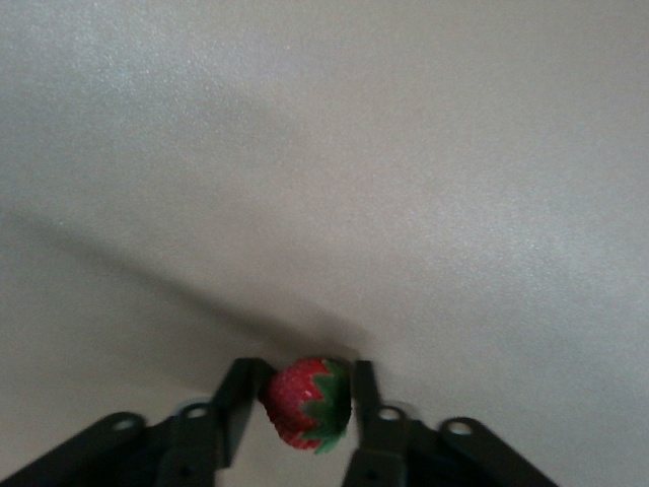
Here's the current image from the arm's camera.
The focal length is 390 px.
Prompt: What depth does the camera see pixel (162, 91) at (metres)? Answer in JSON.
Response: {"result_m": 0.138}

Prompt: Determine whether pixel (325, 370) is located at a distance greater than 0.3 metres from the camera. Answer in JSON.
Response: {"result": false}

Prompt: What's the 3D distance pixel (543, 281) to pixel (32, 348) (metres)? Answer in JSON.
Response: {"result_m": 0.201}

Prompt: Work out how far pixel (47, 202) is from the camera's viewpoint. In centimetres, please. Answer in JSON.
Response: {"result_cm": 14.3}

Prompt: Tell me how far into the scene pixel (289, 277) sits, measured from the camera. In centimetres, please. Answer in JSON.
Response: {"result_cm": 15.0}

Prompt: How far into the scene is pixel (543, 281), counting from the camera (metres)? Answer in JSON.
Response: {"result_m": 0.153}

